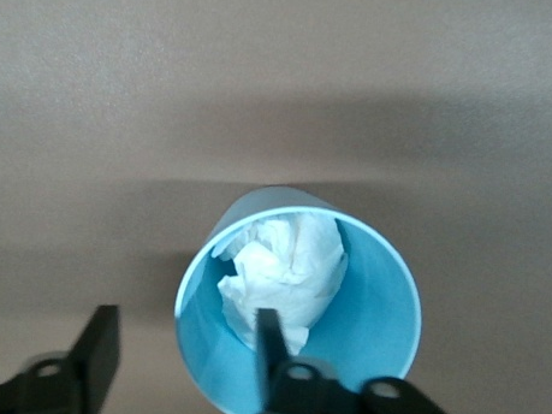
Q: If someone said the camera shows the paler blue cup @ (364, 335) on the gripper's right, would you disagree or agree?
A: agree
Q: Which way, left or right, is the wrong direction to pan the camera to centre the paler blue cup @ (364, 335)?
A: left
